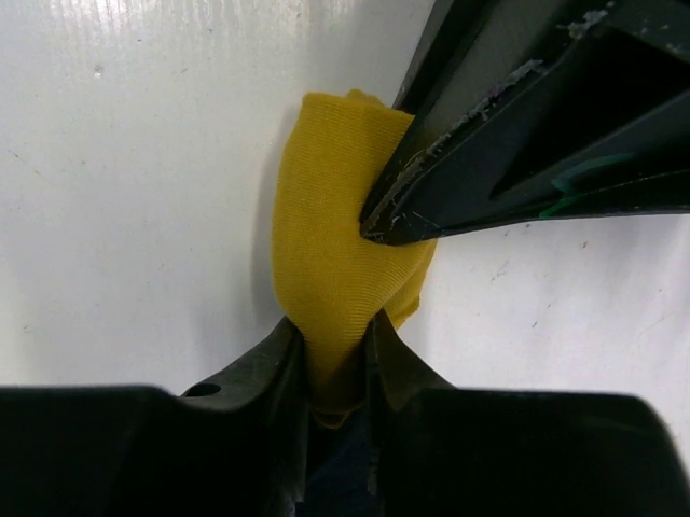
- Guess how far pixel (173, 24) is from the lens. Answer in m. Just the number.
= 0.112
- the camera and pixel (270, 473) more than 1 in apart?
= Yes.
